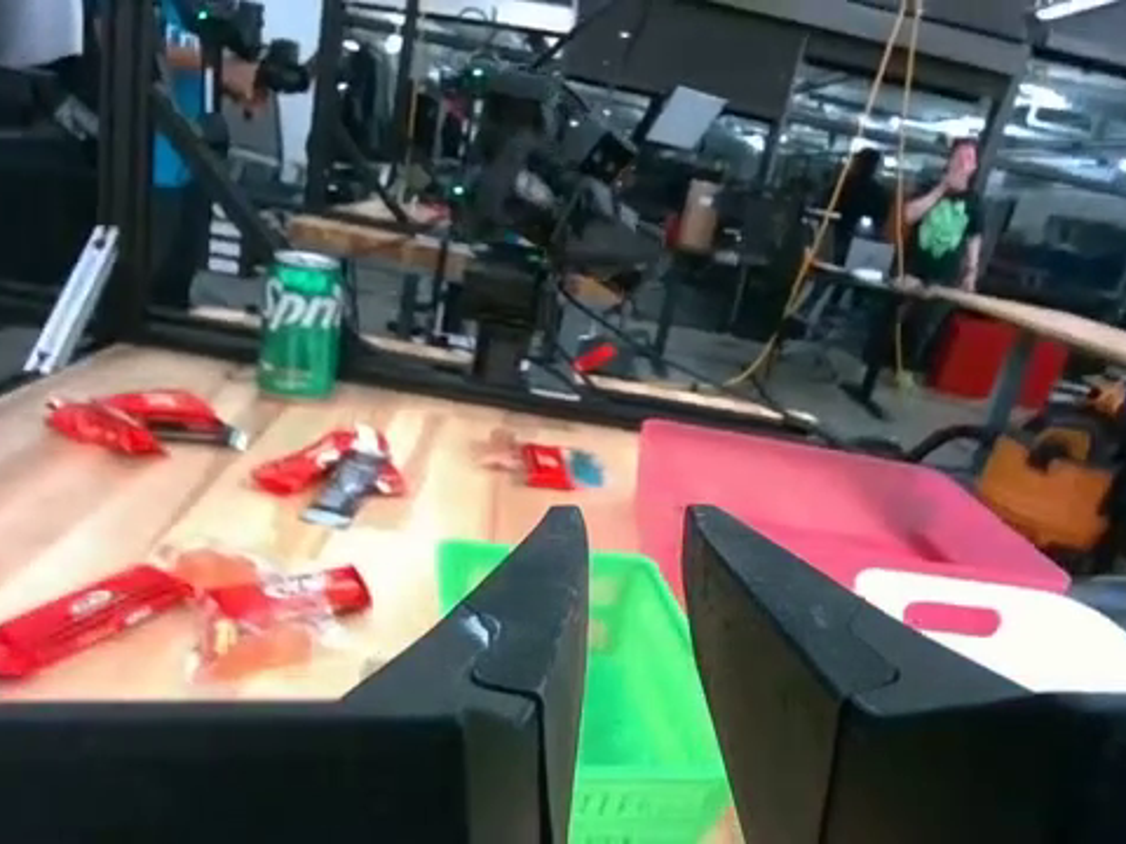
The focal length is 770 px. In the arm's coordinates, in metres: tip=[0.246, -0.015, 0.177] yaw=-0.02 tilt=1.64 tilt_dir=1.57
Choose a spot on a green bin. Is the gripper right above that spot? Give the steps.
Green bin: at (643, 669)
Going straight down, the gripper lands: below the image
Offset right in the image ≈ 0.056 m
Offset up in the image ≈ 0.219 m
Image right, in the arm's axes = (cos(yaw), sin(yaw)) = (cos(-0.02), sin(-0.02)) = (1.000, -0.020)
Image up, in the arm's axes = (-sin(yaw), cos(yaw)) = (0.020, 1.000)
Move = offset right × image right + offset up × image up = 0.056 × (1.000, -0.020) + 0.219 × (0.020, 1.000) = (0.060, 0.218) m
Target = tip + move = (0.246, -0.015) + (0.060, 0.218) = (0.306, 0.203) m
Distance to move = √(0.060² + 0.218²) = 0.226 m
Lined up (within 0.02 m)? 0.226 ≥ 0.02, so no
